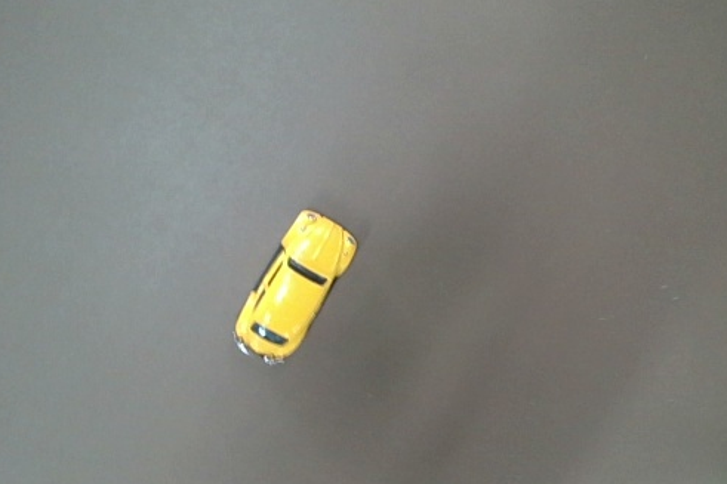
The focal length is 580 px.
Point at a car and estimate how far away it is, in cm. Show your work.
Pixel: (313, 258)
Opposite edges: (252, 355), (334, 222)
Size in the image = √((334 - 252)² + (355 - 222)²) = 156 px
Actual size ≈ 10.9 cm
Distance = focal length · actual size / size in the image = 580 · 10.9 / 156 = 40.5 cm
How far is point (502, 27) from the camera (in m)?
0.411
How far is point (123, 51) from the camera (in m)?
0.363
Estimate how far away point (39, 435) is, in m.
0.396
